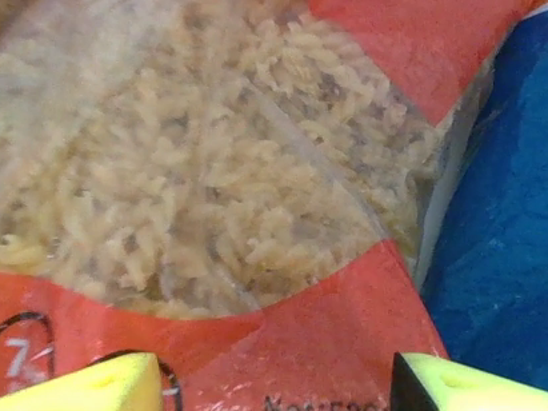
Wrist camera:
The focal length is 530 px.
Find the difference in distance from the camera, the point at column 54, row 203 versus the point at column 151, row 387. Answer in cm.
The point at column 54, row 203 is farther by 2.4 cm.
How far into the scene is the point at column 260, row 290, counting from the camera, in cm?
Depth: 10.4 cm.
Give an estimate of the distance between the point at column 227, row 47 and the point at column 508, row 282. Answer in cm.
About 9.5 cm, straight-line.
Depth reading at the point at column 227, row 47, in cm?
The point at column 227, row 47 sits about 13.5 cm away.
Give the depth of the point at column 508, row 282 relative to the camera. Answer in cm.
The point at column 508, row 282 sits about 13.5 cm away.
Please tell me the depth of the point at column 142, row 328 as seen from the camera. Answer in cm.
The point at column 142, row 328 sits about 9.6 cm away.
